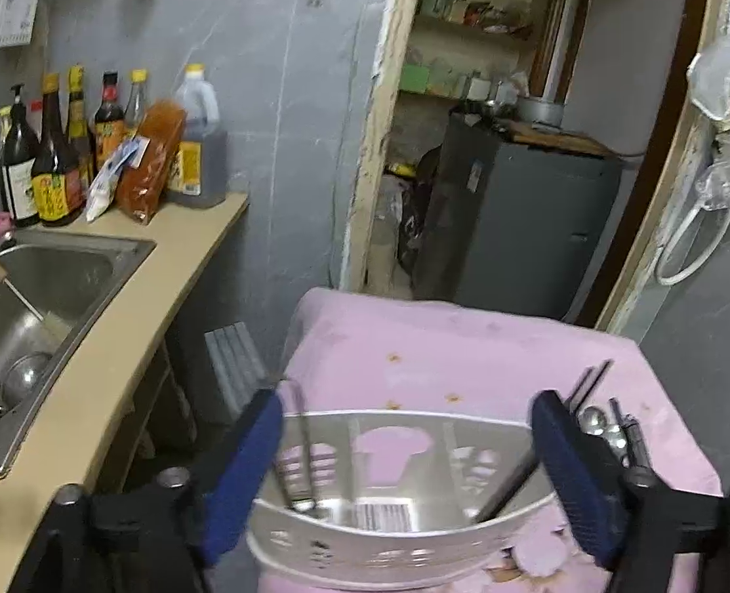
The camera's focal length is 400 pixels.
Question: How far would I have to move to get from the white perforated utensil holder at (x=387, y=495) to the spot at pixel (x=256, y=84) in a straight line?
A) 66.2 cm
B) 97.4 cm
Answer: A

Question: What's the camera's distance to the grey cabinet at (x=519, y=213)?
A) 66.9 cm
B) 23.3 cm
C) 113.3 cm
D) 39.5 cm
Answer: C

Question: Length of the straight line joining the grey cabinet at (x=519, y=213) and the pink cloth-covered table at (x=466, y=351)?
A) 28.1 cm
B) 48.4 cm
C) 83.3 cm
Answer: C

